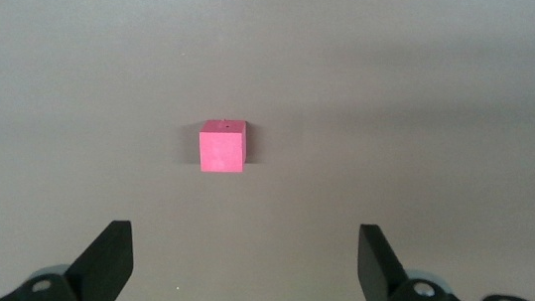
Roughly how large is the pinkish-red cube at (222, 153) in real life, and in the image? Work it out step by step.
Real size ≈ 7.6 cm
Endpoints: (222, 120), (222, 171)
Size in the image = 171 - 120 = 51 px
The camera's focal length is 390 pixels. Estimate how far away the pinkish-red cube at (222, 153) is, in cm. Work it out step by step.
Depth = focal length × real size / size in the image = 390 × 7.6 / 51 = 58.1 cm
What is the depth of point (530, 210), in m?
0.614
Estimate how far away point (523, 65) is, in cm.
56.2
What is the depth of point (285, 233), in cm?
63.3
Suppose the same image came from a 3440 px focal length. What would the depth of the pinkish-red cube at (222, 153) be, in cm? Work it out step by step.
Depth = focal length × real size / size in the image = 3440 × 7.6 / 51 = 512.6 cm
